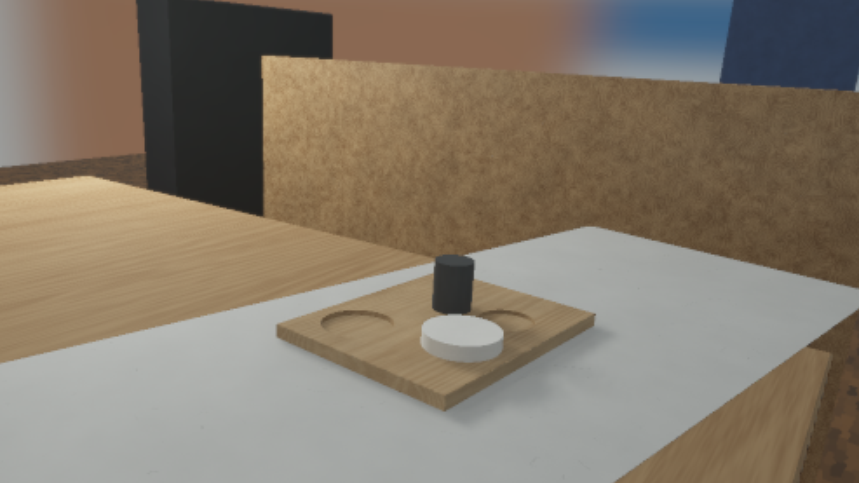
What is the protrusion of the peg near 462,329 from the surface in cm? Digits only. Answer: 1.1
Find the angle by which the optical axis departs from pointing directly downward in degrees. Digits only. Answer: 75
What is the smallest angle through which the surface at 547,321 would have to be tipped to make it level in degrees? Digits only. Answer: 0
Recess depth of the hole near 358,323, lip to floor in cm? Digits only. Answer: 0.4
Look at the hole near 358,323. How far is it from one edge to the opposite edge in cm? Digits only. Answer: 5.2
